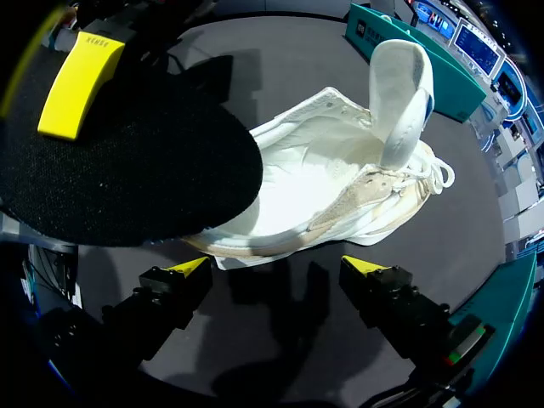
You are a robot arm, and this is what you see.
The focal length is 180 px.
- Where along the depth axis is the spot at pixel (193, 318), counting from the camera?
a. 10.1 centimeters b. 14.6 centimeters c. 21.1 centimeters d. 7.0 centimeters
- b
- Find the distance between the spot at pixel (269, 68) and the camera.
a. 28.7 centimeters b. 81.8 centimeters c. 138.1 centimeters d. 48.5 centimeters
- a
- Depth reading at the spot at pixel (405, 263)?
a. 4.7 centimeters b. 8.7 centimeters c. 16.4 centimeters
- c
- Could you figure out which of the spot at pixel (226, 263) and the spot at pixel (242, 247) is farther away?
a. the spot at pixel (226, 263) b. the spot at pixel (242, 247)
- a
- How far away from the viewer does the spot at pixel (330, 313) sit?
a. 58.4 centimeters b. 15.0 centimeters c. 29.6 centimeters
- b
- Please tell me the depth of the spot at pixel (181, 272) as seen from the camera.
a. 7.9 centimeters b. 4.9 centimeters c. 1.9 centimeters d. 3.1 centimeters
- a
